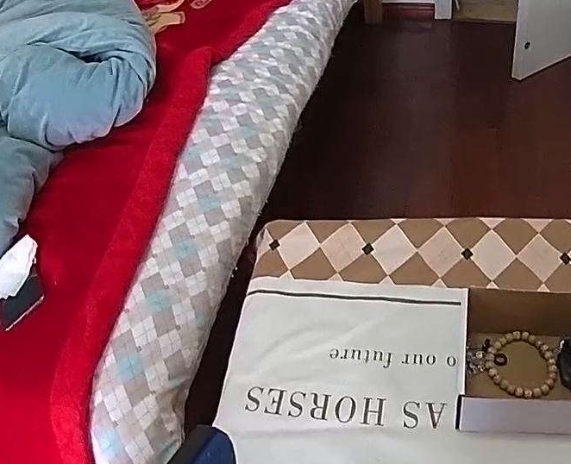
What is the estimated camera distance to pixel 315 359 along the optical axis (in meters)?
0.546

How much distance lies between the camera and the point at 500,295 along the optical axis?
1.570 feet

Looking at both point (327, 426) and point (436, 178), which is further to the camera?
point (436, 178)

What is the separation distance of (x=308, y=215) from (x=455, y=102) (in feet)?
2.232

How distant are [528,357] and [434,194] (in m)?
0.905

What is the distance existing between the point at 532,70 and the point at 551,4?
0.260 m

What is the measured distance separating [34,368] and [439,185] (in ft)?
3.659

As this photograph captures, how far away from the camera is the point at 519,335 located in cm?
50.2

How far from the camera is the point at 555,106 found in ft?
5.112

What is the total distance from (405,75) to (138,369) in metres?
1.568

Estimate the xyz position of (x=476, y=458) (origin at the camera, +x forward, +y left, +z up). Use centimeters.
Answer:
(42.8, -16.6, -20.8)

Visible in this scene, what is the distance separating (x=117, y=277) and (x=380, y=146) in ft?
3.544

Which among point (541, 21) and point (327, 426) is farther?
point (541, 21)

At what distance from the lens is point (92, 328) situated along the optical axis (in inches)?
22.38

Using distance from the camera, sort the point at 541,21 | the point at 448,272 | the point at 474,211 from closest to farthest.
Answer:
the point at 448,272 → the point at 474,211 → the point at 541,21

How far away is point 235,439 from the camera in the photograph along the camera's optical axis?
1.634 feet

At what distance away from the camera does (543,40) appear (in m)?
1.643

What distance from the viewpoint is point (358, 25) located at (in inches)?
87.66

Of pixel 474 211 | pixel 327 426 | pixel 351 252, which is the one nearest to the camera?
pixel 327 426

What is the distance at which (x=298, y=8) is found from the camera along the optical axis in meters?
1.213

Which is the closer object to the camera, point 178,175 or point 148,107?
point 178,175

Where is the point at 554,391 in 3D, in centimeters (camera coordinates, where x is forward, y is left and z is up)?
(45.1, -25.7, -15.8)

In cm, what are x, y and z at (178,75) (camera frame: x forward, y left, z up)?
(93.7, 21.0, 28.3)
